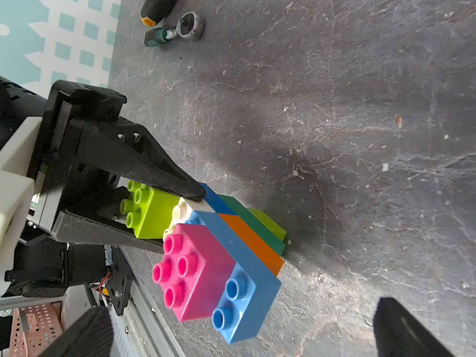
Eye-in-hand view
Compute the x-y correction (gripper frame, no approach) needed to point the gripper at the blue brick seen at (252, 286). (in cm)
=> It's 0.7 centimeters right and 2.0 centimeters down in the gripper's frame.
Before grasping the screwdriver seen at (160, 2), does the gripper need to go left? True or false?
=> true
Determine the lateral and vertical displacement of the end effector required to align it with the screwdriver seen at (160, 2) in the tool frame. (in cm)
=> It's 10.7 centimeters left and 9.5 centimeters up.
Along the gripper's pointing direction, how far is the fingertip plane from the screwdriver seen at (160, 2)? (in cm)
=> 38.6 centimeters more.
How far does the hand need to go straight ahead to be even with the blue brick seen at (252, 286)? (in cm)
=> Still 3.5 centimeters.
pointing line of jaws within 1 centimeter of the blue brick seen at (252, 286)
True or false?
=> false
